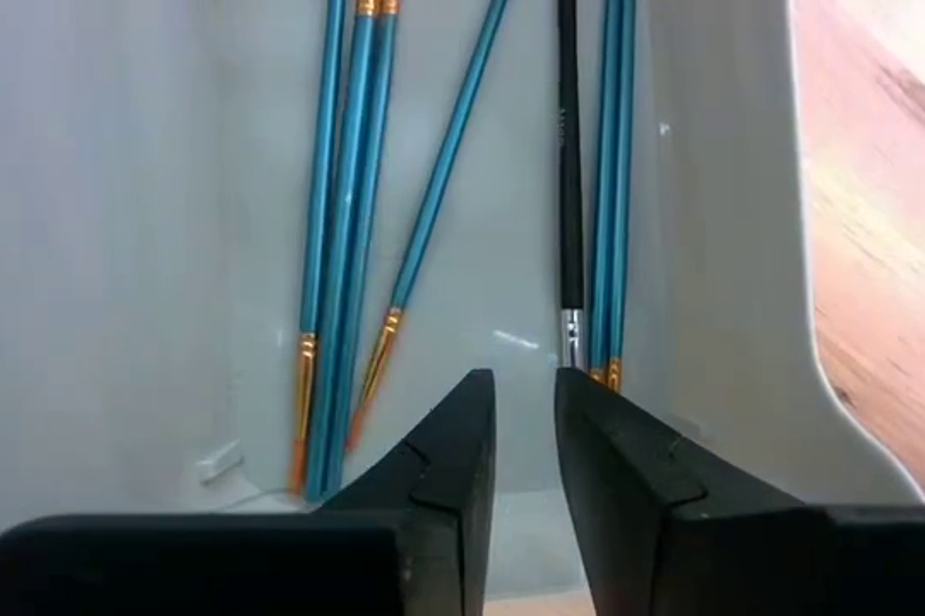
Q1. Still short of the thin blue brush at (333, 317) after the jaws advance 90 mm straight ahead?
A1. no

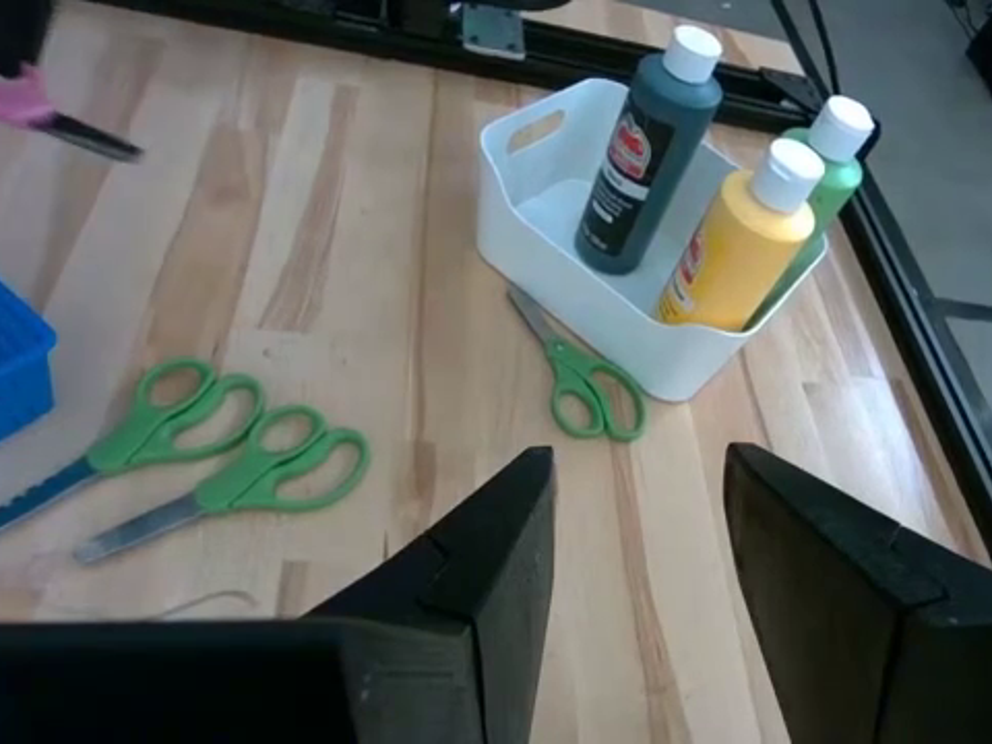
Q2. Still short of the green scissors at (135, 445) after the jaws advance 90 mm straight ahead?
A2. yes

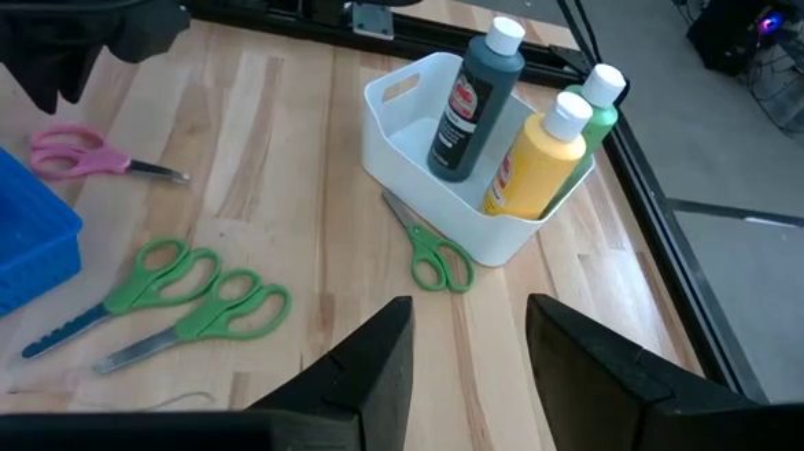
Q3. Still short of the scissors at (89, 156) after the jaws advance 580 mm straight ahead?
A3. no

